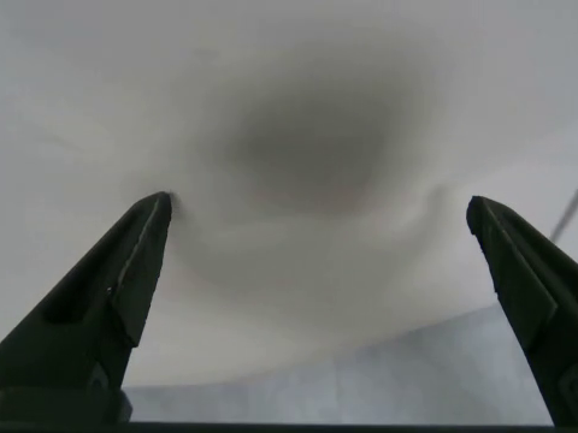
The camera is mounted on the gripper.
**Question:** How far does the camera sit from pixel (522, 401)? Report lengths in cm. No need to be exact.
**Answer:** 52 centimetres

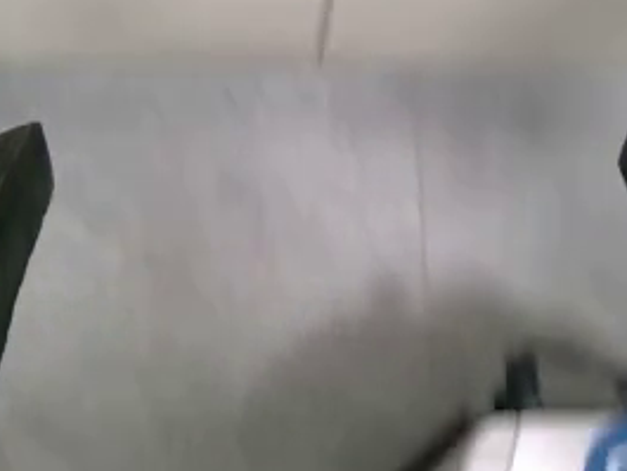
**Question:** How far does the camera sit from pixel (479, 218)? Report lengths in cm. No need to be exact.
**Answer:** 83 centimetres

